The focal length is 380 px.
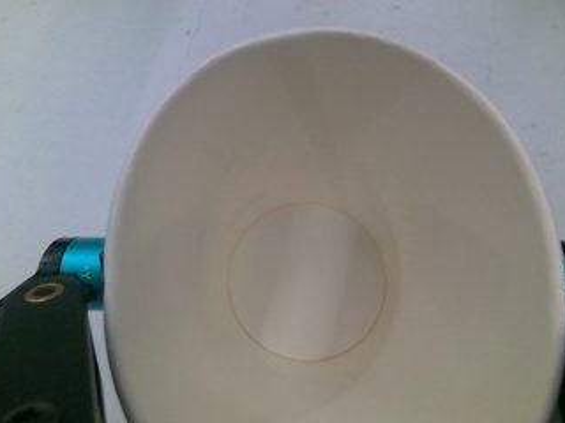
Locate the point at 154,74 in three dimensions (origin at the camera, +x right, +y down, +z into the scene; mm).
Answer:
(-70, -75, 207)

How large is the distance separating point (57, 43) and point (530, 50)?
0.259 metres

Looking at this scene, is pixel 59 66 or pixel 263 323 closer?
pixel 263 323

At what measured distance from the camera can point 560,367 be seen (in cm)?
6.5

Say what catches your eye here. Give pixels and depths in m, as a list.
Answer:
- cup [332, 256]: 0.118 m

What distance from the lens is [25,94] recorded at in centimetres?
20.9

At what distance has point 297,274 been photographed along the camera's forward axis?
0.386 feet

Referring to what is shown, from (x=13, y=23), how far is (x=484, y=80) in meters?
0.270

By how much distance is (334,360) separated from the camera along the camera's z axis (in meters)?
0.107

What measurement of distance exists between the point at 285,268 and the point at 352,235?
0.076 feet

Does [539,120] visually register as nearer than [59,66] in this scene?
Yes

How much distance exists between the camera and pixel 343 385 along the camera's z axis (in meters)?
0.100

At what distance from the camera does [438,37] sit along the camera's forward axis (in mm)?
204

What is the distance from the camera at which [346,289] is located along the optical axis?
114 millimetres

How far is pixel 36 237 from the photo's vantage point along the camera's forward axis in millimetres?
183

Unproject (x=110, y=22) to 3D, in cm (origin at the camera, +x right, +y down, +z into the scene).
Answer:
(-10.1, -11.2, 22.1)

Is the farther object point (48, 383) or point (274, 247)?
point (274, 247)

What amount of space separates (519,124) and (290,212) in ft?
0.441
